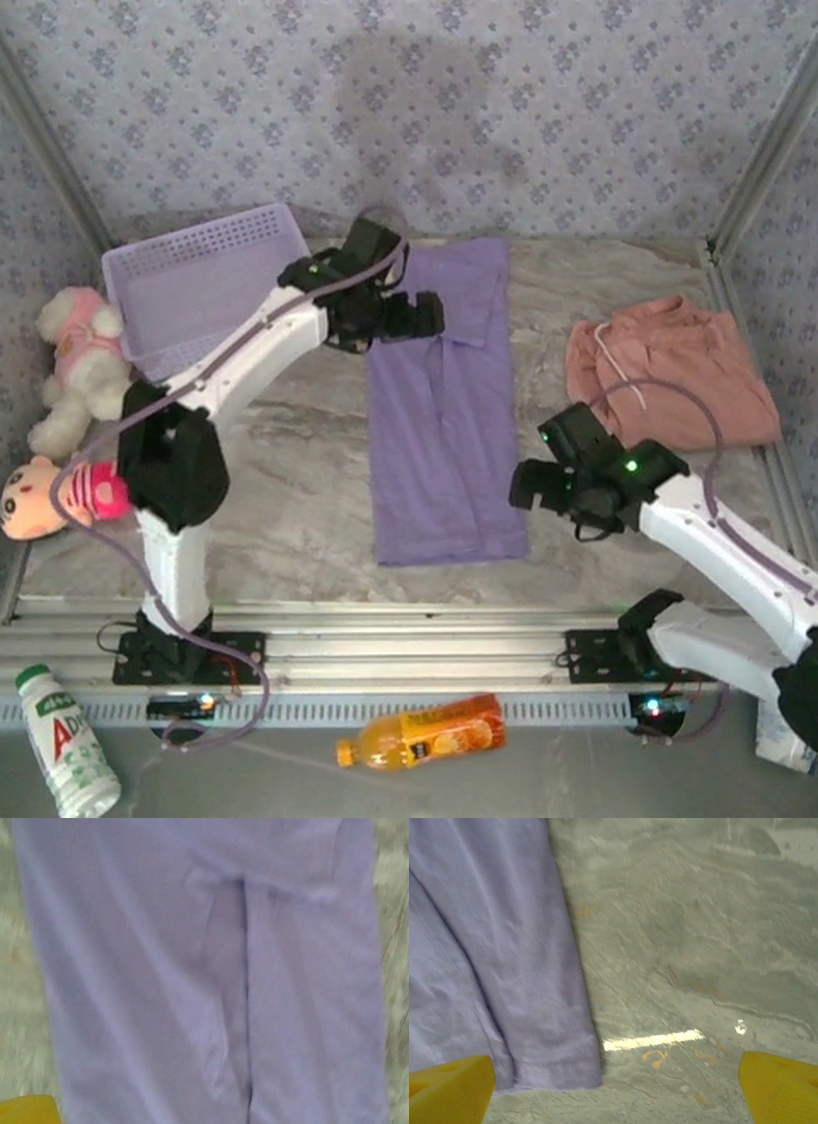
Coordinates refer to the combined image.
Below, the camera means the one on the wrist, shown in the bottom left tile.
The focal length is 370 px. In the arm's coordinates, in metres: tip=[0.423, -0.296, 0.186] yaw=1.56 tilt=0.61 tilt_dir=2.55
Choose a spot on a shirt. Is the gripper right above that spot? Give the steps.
Shirt: at (205, 967)
Going straight down, the gripper lands at: (155, 1042)
Gap right in the picture ≈ 0.033 m
Gap up in the picture ≈ 0.050 m
Picture right, in the arm's axes = (cos(yaw), sin(yaw)) = (cos(1.56), sin(1.56)) = (0.011, 1.000)
Picture up, in the arm's axes = (-sin(yaw), cos(yaw)) = (-1.000, 0.011)
Move = gap right × picture right + gap up × picture up = 0.033 × (0.011, 1.000) + 0.050 × (-1.000, 0.011) = (-0.050, 0.034) m
Target = tip + move = (0.423, -0.296) + (-0.050, 0.034) = (0.373, -0.262) m
Distance to move = √((-0.050)² + 0.034²) = 0.060 m
Lined up (within 0.02 m)? 0.060 ≥ 0.02, so no
